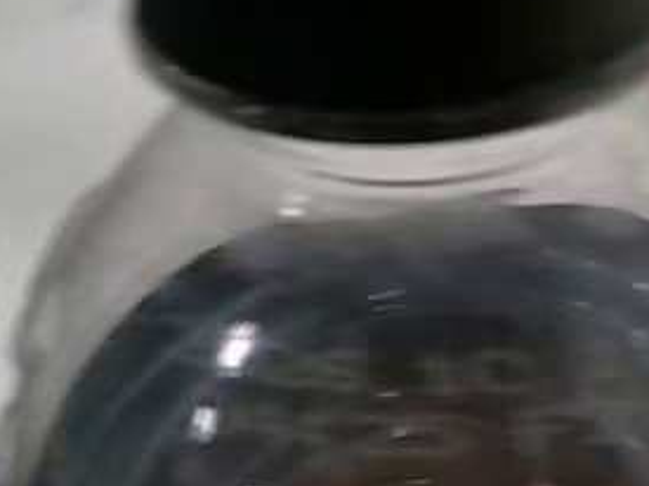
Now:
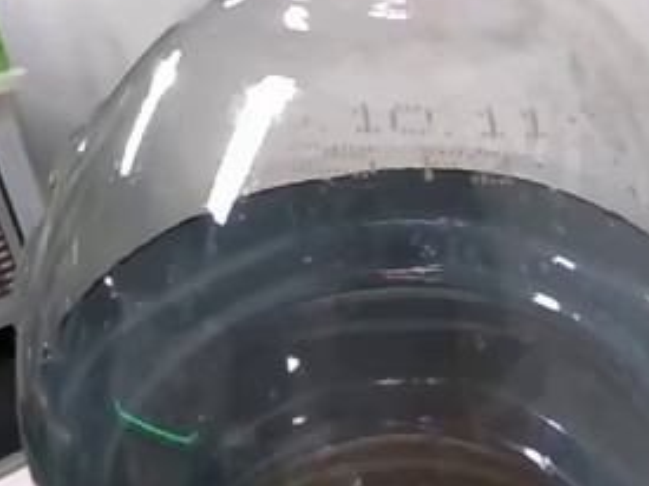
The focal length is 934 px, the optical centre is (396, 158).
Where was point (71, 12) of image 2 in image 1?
out of view
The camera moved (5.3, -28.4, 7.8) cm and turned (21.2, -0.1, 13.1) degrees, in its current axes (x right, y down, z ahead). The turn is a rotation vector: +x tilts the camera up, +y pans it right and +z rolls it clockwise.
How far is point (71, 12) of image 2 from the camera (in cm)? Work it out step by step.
Same point in image 1: out of view, so can't triangulate
Depth by eye ≈ 139.5 cm
